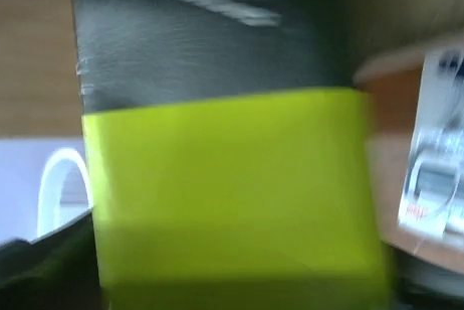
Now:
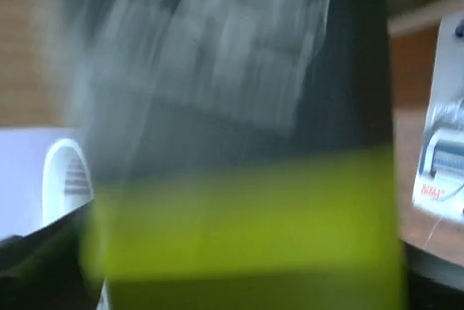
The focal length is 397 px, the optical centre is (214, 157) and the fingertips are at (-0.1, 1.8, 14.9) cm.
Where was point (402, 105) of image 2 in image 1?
[387, 128]
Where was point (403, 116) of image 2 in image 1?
[389, 139]
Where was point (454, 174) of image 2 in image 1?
[436, 194]
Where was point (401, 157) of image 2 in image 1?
[388, 178]
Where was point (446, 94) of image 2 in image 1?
[429, 121]
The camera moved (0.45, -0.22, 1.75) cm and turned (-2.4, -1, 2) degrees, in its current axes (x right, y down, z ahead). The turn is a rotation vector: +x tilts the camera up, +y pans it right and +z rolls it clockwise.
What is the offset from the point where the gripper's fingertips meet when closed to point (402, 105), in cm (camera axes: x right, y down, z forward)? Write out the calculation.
Match in image 1: (387, 128)
Lens distortion: small
Without the rotation = (387, 128) rotated by (2.4, 1, -2) degrees = (395, 105)
Disparity in x = 395 - 402 = -7 px, too small to triangulate
Depth ~ 31.2 cm
Right of the camera = (x - centre x) * depth / focal length = (402 - 214) * 31.2 / 397 = 14.8 cm
Down from the camera = (y - centre y) * depth / focal length = (105 - 157) * 31.2 / 397 = -4.1 cm
From the fingertips = (right, down, depth) - fingertips = (14.8, -4.1, 31.2) - (-0.1, 1.8, 14.9) = (14.9, -5.9, 16.3) cm
If I closed now, would that point be between the fingertips? no
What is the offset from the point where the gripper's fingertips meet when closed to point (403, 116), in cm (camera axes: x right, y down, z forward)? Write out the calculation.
Match in image 1: (389, 139)
Lens distortion: small
Without the rotation = (389, 139) rotated by (2.4, 1, -2) degrees = (397, 116)
Disparity in x = 397 - 403 = -6 px, too small to triangulate
Depth ~ 31.2 cm
Right of the camera ~ 15.0 cm
Down from the camera ~ -3.3 cm
From the fingertips = (right, down, depth) - fingertips = (15.0, -3.3, 31.2) - (-0.1, 1.8, 14.9) = (15.1, -5.1, 16.3) cm
If I closed now, would that point be between the fingertips? no
